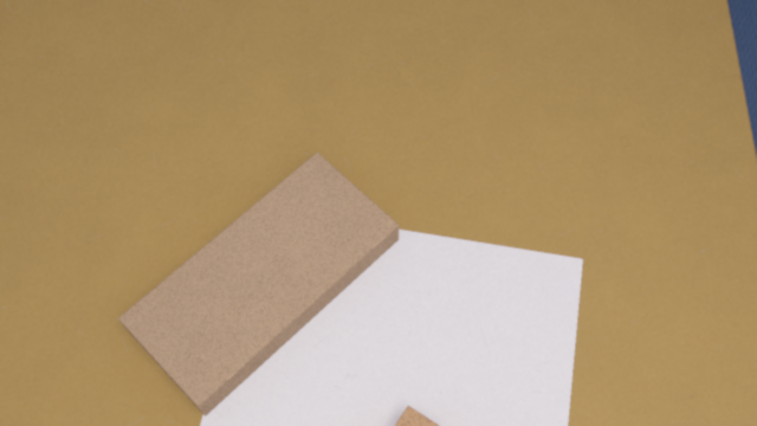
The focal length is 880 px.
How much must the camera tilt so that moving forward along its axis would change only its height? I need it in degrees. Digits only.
27
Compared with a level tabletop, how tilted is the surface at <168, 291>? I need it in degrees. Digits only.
0
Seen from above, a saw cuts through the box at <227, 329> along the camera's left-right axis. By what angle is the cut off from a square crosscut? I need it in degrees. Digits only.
47
